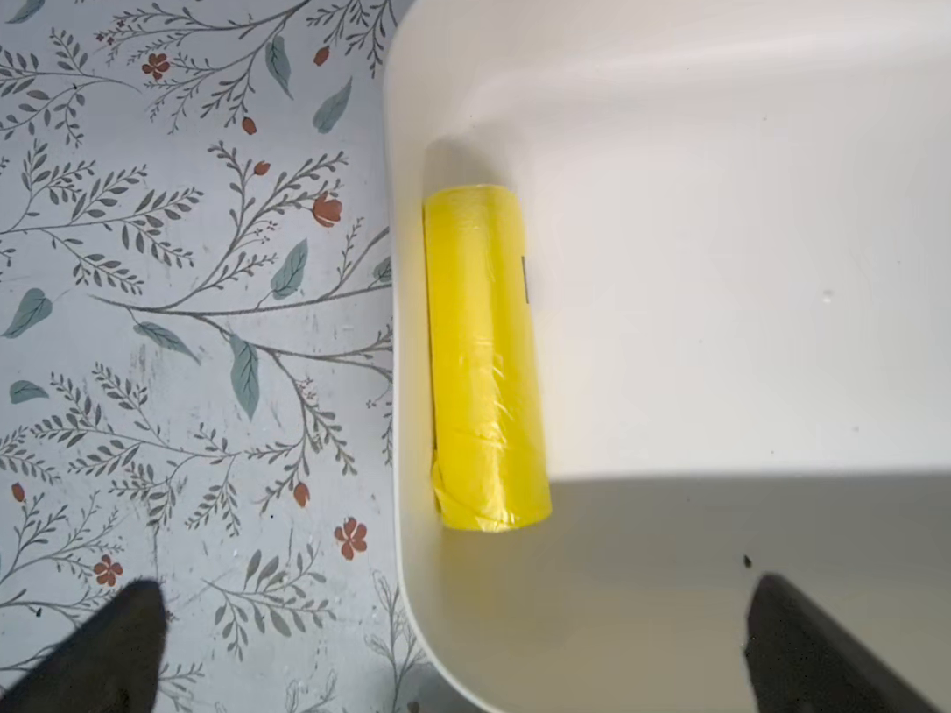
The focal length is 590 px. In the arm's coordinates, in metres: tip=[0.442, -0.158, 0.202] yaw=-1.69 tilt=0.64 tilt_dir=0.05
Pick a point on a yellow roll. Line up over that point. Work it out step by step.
Yellow roll: at (489, 444)
Going straight down, the gripper lands at: (494, 475)
Error right in the image ≈ -0.001 m
Error up in the image ≈ 0.011 m
Image right, in the arm's axes = (cos(yaw), sin(yaw)) = (cos(-1.69), sin(-1.69)) = (-0.119, -0.993)
Image up, in the arm's axes = (-sin(yaw), cos(yaw)) = (0.993, -0.119)
Move = error right × image right + error up × image up = -0.001 × (-0.119, -0.993) + 0.011 × (0.993, -0.119) = (0.011, 0.000) m
Target = tip + move = (0.442, -0.158) + (0.011, 0.000) = (0.453, -0.158) m
Length of the move = √(0.011² + 0.000²) = 0.011 m
Lined up to begin with (within 0.02 m)? 0.011 < 0.02, so yes
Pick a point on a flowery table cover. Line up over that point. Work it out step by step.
Flowery table cover: at (122, 404)
Going straight down, the gripper lands at: (494, 475)
Error right in the image ≈ -0.193 m
Error up in the image ≈ 0.023 m
Image right, in the arm's axes = (cos(yaw), sin(yaw)) = (cos(-1.69), sin(-1.69)) = (-0.119, -0.993)
Image up, in the arm's axes = (-sin(yaw), cos(yaw)) = (0.993, -0.119)
Move = error right × image right + error up × image up = -0.193 × (-0.119, -0.993) + 0.023 × (0.993, -0.119) = (0.046, 0.189) m
Target = tip + move = (0.442, -0.158) + (0.046, 0.189) = (0.488, 0.031) m
Length of the move = √(0.046² + 0.189²) = 0.195 m
Lined up to begin with (within 0.02 m)? 0.195 ≥ 0.02, so no
